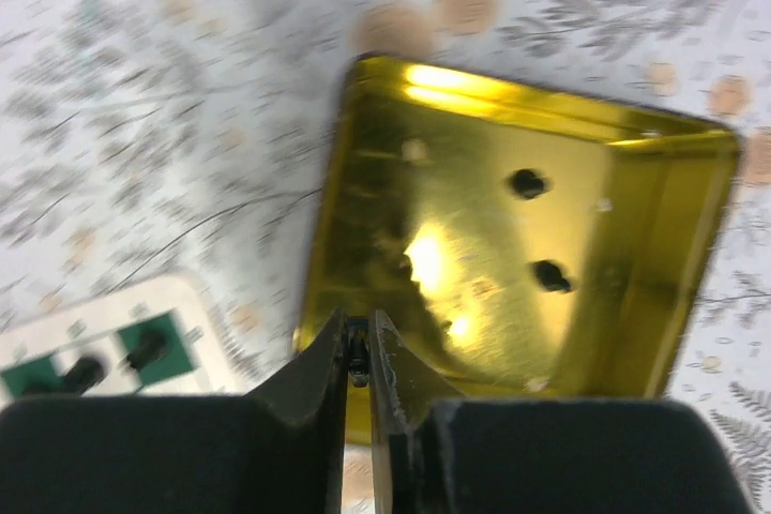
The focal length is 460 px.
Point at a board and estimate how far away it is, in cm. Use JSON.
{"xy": [16, 364], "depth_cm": 25.9}
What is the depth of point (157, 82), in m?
0.233
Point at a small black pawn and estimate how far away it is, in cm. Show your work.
Pixel: (152, 348)
Opposite edges: (136, 370), (161, 334)
Apparent size = sqrt((161 - 136)^2 + (370 - 334)^2) = 44 px
Physical size: about 2.5 cm
Distance = focal length * physical size / apparent size = 460 * 2.5 / 44 = 26.1 cm
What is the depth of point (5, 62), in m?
0.231
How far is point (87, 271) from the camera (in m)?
0.251
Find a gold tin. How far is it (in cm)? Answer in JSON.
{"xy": [499, 176], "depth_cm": 23.7}
